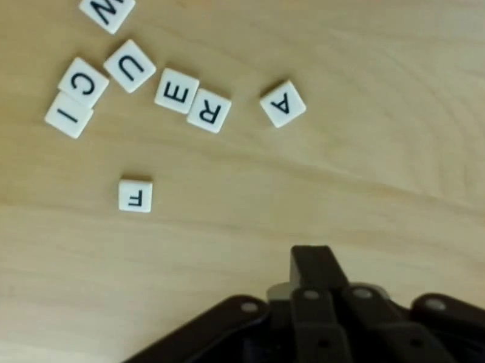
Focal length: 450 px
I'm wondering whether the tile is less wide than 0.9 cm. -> no
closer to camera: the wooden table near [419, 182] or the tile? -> tile
